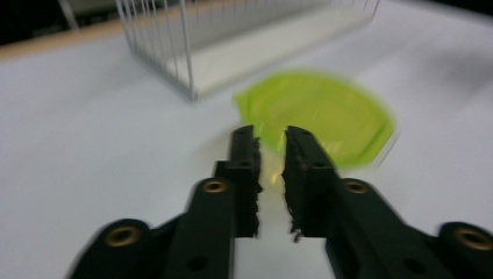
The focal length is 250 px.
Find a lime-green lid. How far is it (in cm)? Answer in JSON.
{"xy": [314, 101], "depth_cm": 19.3}
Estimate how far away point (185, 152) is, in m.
0.227
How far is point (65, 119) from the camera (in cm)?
25.2
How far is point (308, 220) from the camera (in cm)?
8.1
